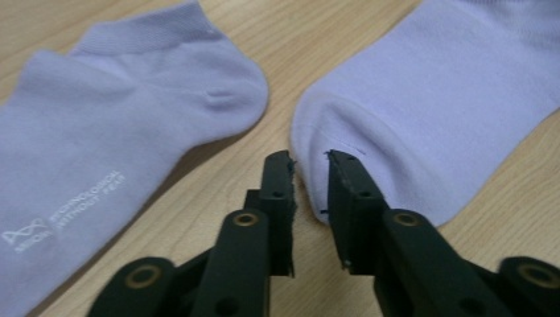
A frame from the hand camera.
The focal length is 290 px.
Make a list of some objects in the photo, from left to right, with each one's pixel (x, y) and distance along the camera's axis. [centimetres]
lavender sock: [89, 135], 12.2 cm
lavender sock: [431, 108], 13.5 cm

